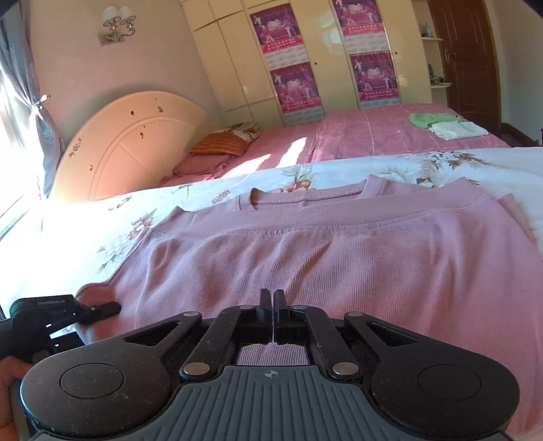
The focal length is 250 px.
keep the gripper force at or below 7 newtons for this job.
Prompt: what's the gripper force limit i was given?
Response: the gripper force limit is 7 newtons.

Prompt: Which is more close to camera, the spot at column 74, row 188 or the spot at column 117, row 120?
Response: spot at column 74, row 188

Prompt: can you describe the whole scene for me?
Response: it's a bedroom seen from a wrist or hand-held camera, with a black gripper at the bottom and left edge. a dusty pink piece of fabric is spread across a white floral surface in front. behind it there's a pink-covered bed, cream cupboards with patterned panels and a brown door.

Prompt: Say the depth of the spot at column 222, row 221. (in m) Just the number.
Response: 0.341

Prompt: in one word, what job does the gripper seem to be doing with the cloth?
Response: folding

Prompt: Based on this photo, what's the distance between the spot at column 74, row 188 and the spot at column 129, row 290? (in m) Just the number.
Response: 1.018

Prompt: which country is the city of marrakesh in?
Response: morocco

Prompt: Can you tell if the pink checked cover @ column 373, row 132 is closer to the camera than the spot at column 326, row 71? Yes or no?
Response: Yes.

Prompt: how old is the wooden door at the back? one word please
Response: unknown

